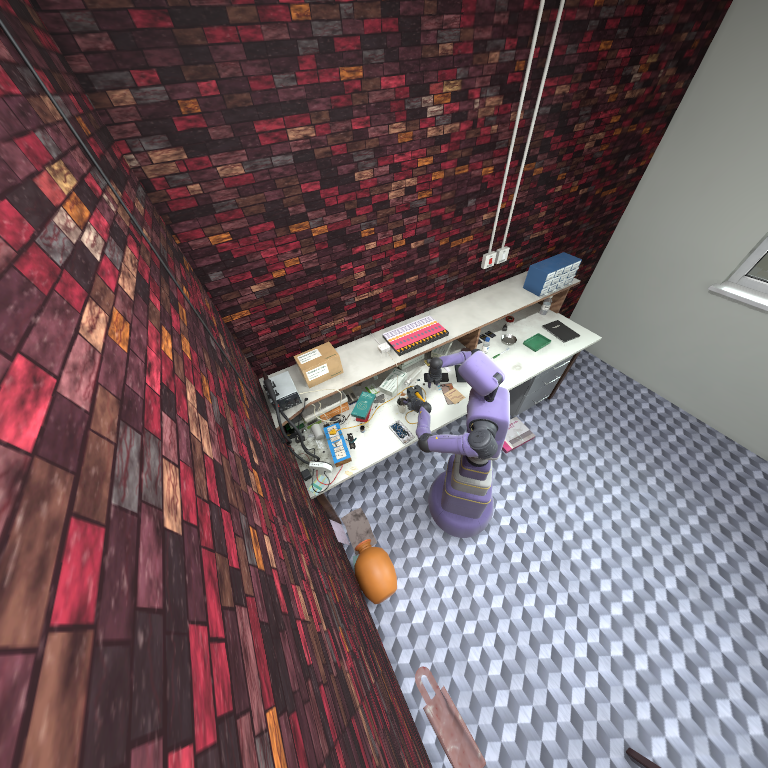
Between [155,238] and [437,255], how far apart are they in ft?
4.239

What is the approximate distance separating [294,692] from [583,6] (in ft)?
7.528

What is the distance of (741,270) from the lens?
6.127ft

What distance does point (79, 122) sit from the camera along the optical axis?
0.560 metres

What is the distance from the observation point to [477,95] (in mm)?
1161

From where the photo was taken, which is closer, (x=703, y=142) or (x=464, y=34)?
(x=464, y=34)

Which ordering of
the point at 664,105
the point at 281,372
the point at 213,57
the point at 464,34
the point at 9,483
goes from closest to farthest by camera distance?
1. the point at 9,483
2. the point at 213,57
3. the point at 464,34
4. the point at 281,372
5. the point at 664,105

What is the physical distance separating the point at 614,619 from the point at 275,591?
2.086 m

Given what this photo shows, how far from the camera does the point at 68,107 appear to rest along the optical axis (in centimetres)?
53.7

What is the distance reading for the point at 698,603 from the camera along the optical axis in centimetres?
158.4

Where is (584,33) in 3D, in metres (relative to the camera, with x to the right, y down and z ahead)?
(0.869, -1.520, 1.211)

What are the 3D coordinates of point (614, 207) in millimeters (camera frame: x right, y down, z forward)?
(1743, -1335, 2112)

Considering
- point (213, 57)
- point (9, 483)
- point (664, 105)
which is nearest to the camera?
point (9, 483)

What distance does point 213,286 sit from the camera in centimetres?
113.5

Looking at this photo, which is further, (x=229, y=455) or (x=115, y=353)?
(x=229, y=455)

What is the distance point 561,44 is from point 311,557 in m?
2.217

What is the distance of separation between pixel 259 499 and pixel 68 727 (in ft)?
1.543

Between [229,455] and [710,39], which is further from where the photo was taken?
[710,39]

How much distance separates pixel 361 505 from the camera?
2066 mm

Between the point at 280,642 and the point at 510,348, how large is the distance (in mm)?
1979

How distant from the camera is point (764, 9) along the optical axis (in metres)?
1.406

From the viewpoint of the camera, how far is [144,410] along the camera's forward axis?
323 mm

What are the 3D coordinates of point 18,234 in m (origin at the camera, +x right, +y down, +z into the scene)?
(-0.333, -0.136, 0.254)
